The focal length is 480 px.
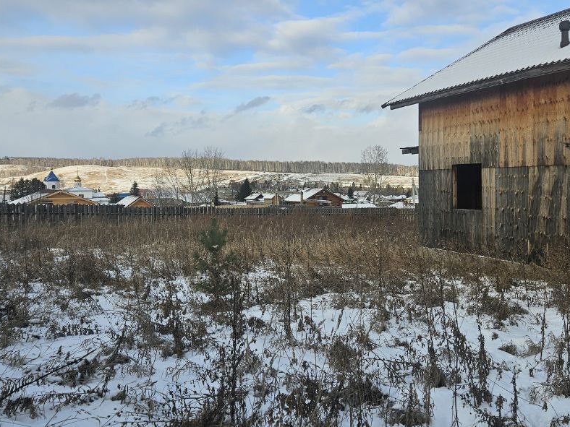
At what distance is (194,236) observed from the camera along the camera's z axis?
14551 mm

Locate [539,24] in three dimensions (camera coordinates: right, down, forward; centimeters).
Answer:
(586, -435, 1094)

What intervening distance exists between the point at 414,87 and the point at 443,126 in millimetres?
1396

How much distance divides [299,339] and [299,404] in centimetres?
209

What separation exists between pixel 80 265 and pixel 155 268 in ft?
4.55

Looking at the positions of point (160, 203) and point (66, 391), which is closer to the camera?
point (66, 391)

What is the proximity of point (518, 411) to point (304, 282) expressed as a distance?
448 centimetres

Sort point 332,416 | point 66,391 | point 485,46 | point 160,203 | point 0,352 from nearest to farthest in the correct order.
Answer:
point 332,416
point 66,391
point 0,352
point 485,46
point 160,203

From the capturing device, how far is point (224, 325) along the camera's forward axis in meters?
6.04

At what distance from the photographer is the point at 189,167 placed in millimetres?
59228

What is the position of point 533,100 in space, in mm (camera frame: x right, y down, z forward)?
(4537, -2073, 8675)

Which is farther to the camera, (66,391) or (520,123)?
(520,123)

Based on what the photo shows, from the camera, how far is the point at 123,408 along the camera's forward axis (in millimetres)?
3872

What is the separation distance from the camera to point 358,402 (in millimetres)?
3855

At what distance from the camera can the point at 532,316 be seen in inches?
236

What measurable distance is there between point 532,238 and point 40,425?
8235 millimetres

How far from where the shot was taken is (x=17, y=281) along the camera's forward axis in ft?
25.6

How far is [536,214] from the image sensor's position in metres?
8.67

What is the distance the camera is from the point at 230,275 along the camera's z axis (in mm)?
6411

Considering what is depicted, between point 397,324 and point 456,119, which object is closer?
point 397,324

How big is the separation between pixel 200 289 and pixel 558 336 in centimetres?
444

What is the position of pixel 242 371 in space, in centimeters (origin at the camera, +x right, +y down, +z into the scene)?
(-38, 144, 439)

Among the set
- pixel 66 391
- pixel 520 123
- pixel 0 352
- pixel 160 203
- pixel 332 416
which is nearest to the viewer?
pixel 332 416
